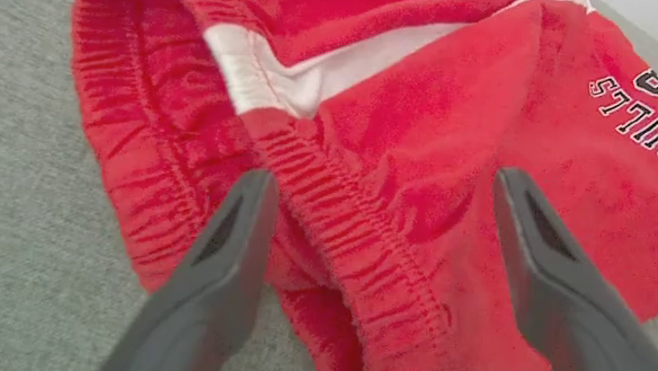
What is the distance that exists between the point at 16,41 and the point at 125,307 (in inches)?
3.14

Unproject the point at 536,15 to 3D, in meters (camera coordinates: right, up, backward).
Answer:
(0.083, 0.068, -0.209)

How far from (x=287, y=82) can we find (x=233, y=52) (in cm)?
2.6

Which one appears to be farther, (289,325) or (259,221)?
(289,325)

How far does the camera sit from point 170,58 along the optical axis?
0.158 m

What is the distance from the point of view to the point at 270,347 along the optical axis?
15.8 cm

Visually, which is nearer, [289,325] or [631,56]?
[289,325]

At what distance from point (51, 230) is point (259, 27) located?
0.072 meters

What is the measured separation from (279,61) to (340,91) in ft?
0.068

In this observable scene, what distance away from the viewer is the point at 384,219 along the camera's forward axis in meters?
0.123

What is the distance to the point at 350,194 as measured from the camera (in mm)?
123

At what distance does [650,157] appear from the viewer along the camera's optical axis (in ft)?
0.787

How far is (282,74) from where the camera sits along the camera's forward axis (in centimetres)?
15.2

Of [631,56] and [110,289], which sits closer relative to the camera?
[110,289]

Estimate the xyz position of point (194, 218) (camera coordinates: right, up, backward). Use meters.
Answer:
(-0.033, -0.008, -0.146)

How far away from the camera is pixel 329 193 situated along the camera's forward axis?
0.122 m

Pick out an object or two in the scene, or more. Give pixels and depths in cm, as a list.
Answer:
- gathered red waistband (350,244): 11.9 cm

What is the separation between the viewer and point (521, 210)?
0.089 metres
